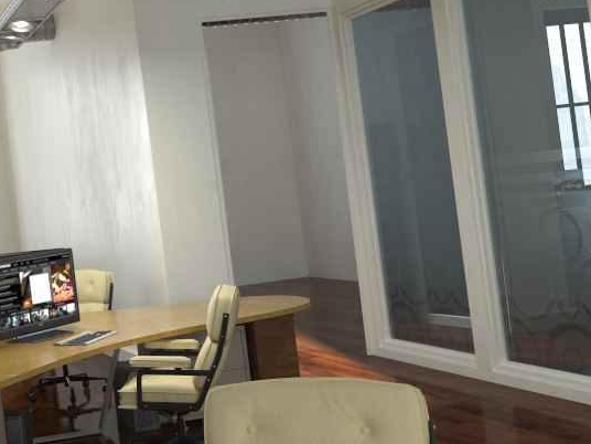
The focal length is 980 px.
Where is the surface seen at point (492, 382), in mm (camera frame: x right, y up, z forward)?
(1315, -1122, 7611)

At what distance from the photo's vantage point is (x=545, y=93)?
6878 mm

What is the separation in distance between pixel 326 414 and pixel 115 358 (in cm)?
411

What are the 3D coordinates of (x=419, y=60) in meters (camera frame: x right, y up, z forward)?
(0.90, 1.24, 8.00)

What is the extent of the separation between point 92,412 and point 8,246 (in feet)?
24.8

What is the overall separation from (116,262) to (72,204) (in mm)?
1646

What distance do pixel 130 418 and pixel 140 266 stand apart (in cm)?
226

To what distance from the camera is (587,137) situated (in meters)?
6.62

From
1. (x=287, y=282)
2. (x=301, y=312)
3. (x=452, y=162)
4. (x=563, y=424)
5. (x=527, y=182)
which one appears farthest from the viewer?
(x=287, y=282)

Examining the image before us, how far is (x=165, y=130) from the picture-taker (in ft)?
26.9

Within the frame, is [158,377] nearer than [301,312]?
Yes

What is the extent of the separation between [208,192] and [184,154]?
1.26 feet

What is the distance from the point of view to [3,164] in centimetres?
1430

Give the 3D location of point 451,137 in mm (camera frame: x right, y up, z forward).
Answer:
(1072, 614, 7647)

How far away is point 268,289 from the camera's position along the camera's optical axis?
15000 millimetres

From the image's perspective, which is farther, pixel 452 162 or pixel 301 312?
pixel 301 312

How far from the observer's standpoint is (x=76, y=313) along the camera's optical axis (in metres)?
6.57

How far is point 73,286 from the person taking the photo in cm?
656

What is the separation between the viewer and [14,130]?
43.9 feet

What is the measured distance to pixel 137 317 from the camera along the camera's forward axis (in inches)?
273

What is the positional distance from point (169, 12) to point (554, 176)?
3.24 meters

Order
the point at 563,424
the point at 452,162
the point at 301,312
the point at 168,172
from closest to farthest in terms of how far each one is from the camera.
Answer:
the point at 563,424
the point at 452,162
the point at 168,172
the point at 301,312

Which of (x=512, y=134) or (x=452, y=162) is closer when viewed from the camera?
(x=512, y=134)
